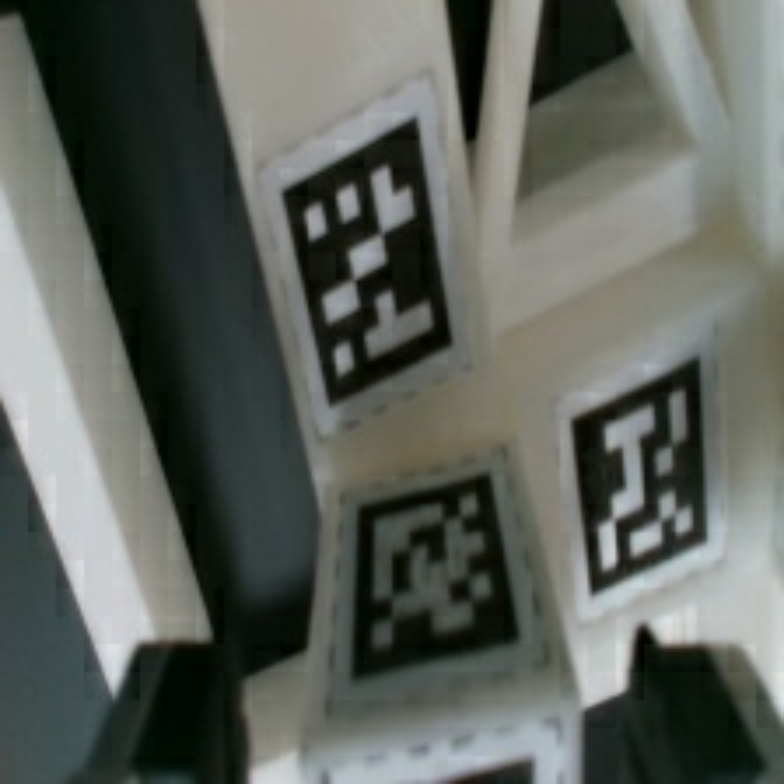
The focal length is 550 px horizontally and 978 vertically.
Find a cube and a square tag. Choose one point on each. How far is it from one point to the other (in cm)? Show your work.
Cube: pixel (435, 645), depth: about 6.6 cm
Square tag: pixel (358, 215), depth: about 7.8 cm
Offset across the image: about 3.2 cm
Depth offset = 7.8 - 6.6 = 1.2 cm
Straight-line distance = sqrt(offset across the image^2 + depth offset^2) = sqrt(3.2^2 + 1.2^2) = 3.4 cm
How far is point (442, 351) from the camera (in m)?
0.08
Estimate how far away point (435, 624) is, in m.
0.07
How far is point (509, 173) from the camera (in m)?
0.09
